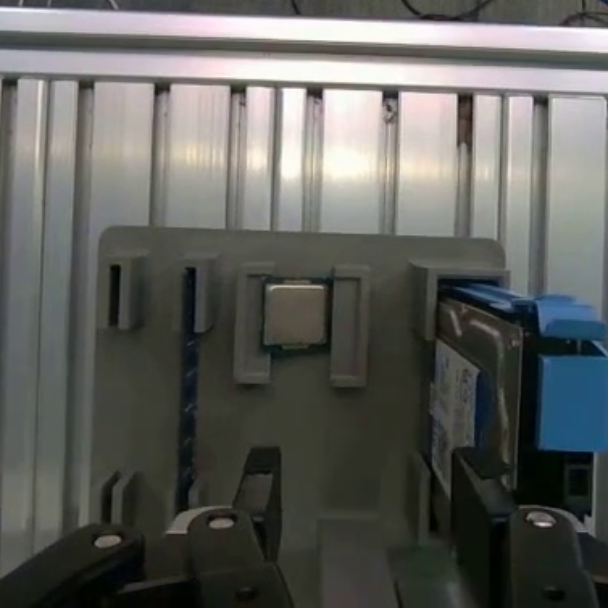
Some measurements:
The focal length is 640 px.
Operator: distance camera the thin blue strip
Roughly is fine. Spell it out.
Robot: Thirty-one centimetres
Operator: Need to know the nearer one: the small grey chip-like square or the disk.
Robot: The disk
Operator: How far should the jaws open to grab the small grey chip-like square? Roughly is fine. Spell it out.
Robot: Three centimetres
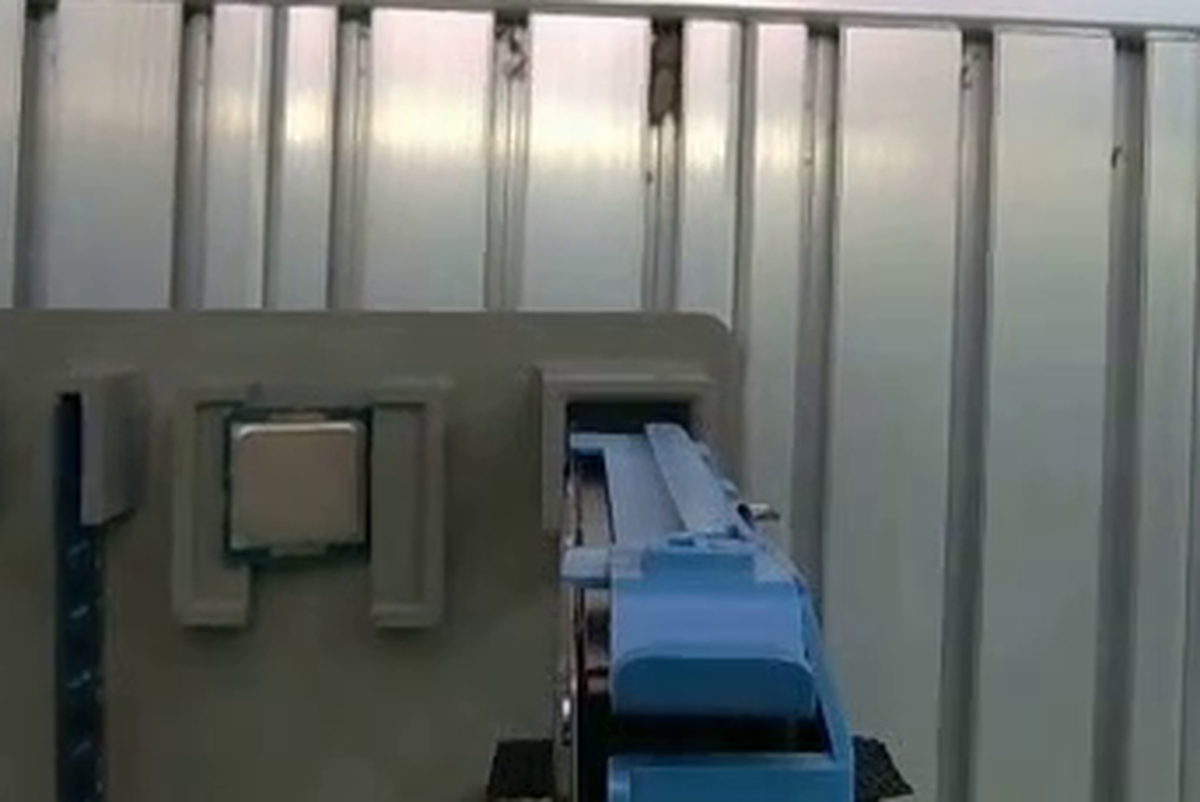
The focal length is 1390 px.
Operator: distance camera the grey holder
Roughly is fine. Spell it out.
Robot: Thirty-four centimetres
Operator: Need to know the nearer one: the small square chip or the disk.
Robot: The disk
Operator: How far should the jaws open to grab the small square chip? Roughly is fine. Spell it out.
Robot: Three centimetres
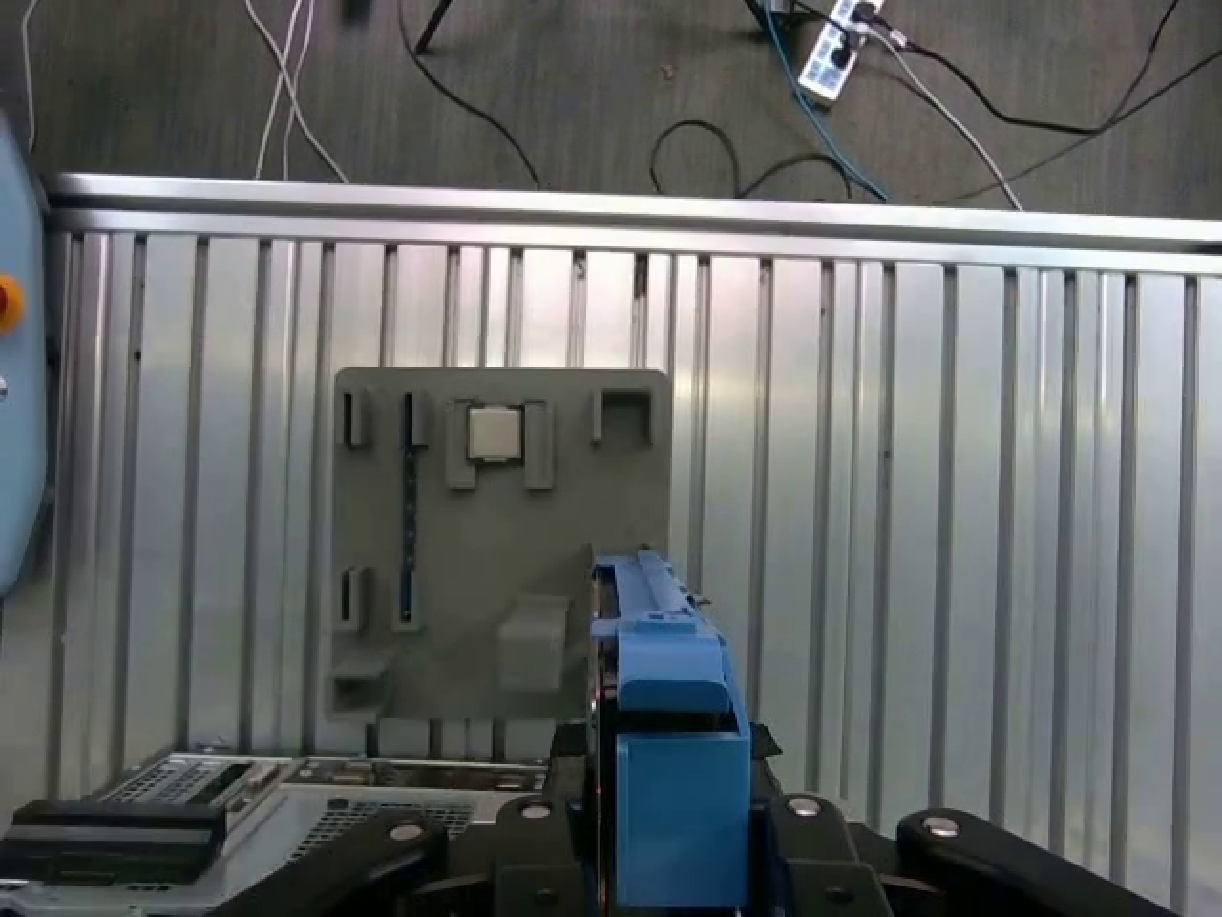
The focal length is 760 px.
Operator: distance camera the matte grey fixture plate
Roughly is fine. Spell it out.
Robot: Forty-seven centimetres
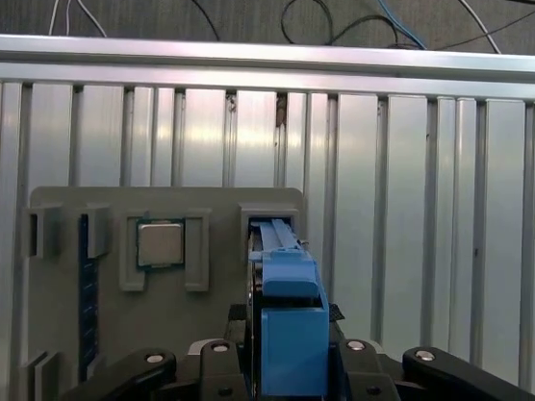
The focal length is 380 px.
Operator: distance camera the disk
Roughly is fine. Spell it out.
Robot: Twelve centimetres
